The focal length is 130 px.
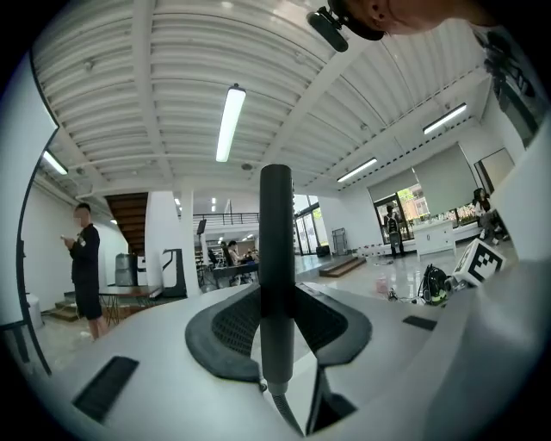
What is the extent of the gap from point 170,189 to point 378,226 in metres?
6.383

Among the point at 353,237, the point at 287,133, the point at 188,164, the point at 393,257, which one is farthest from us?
the point at 353,237

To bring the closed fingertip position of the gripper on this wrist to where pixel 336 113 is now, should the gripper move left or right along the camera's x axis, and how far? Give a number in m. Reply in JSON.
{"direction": "right", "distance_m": 0.954}

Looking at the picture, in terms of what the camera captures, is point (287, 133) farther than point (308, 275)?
No

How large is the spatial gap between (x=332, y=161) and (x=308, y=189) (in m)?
1.418

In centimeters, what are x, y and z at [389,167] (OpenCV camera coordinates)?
(379.9, -173.9, 341.6)

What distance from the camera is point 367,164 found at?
2.661 m

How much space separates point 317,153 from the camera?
2720mm

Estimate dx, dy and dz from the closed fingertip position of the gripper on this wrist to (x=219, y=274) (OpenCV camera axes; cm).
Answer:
(-104.0, 95.2, 203.3)

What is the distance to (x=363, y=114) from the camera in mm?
1651

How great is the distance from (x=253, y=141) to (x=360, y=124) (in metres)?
2.036

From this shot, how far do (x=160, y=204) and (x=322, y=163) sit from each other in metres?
4.293

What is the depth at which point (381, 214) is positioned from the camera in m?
4.018

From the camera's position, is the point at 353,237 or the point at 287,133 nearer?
the point at 287,133

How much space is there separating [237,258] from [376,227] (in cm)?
482.2

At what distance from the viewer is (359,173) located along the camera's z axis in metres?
3.922

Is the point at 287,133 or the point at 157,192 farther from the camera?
the point at 157,192

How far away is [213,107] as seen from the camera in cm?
131.9

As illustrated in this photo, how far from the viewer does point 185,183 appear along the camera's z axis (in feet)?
8.306

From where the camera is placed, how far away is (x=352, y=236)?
4.871 meters

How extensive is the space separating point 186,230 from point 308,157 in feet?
10.287

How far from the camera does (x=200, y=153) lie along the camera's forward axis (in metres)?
2.082

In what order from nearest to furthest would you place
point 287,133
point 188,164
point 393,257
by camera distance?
point 287,133 < point 188,164 < point 393,257

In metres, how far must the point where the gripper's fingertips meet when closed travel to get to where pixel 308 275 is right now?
3.889

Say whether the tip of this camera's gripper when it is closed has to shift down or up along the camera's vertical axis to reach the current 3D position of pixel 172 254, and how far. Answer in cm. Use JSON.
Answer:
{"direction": "down", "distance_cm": 73.6}

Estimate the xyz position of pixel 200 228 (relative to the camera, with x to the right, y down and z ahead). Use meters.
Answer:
(-1.979, 0.252, 3.069)

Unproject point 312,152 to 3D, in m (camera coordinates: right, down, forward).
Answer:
(0.783, -1.477, 2.673)
